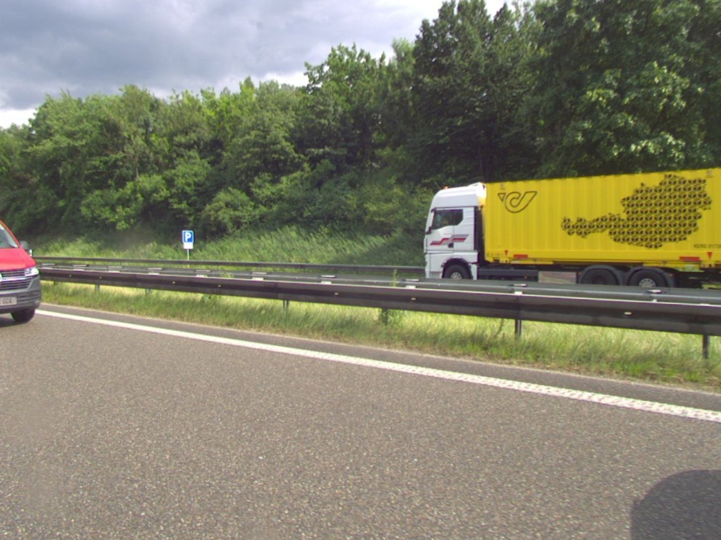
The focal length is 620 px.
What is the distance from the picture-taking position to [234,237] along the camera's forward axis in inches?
1935

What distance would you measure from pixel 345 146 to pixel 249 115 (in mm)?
14770

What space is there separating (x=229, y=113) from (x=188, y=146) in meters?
5.43

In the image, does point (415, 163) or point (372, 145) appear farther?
point (372, 145)

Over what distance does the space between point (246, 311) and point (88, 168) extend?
71026mm

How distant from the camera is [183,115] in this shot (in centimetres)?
5779

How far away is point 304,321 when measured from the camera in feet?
31.0

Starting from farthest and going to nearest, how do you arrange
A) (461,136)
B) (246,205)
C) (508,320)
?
(246,205) > (461,136) > (508,320)

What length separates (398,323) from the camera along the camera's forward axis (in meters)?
9.19

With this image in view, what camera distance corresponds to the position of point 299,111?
179ft

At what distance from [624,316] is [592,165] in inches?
929

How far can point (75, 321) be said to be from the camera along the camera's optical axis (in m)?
10.8

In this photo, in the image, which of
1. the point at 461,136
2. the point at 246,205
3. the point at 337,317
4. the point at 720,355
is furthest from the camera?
the point at 246,205

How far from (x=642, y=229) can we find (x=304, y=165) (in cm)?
3213

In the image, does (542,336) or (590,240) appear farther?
(590,240)

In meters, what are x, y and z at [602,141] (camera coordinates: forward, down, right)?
(30.24, -5.98, 11.43)

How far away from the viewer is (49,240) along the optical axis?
221 feet

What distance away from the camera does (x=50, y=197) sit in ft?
221

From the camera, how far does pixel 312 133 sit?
167ft

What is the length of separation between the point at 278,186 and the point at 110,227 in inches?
808

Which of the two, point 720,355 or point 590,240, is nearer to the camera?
point 720,355

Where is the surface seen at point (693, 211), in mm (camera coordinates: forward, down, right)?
(18424, -1649, 9394)

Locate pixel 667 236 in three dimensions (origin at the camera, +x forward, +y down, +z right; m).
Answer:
(18.81, -0.97, 8.84)
